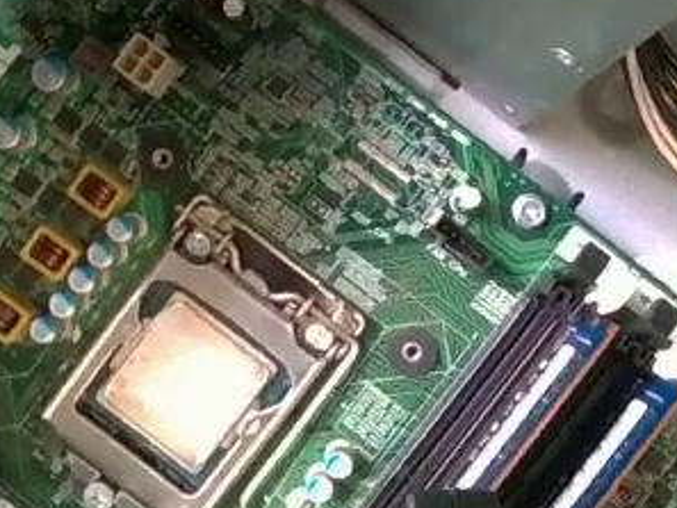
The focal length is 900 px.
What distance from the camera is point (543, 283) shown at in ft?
0.700

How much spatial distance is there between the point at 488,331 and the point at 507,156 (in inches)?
1.74

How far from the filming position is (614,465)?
0.618ft

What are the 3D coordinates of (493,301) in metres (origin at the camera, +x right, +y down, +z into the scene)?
(0.037, 0.011, 0.214)

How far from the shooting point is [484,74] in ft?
0.641

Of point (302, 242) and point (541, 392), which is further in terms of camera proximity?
point (302, 242)

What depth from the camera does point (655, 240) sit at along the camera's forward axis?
0.725 feet

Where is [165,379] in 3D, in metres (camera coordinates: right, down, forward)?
(-0.040, 0.029, 0.212)

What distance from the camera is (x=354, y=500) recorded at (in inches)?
8.53

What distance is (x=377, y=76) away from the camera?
21.4cm

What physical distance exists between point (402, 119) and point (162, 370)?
82 millimetres

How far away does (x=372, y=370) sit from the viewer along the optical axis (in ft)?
0.707

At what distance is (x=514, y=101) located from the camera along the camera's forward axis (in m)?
0.197

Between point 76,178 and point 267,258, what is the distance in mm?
47

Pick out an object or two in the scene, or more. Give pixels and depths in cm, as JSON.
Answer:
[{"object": "single motherboard", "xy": [62, 151], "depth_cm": 21.7}]

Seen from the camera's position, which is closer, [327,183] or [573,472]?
[573,472]

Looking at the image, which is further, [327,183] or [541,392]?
[327,183]

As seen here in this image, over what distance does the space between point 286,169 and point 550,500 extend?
96 millimetres
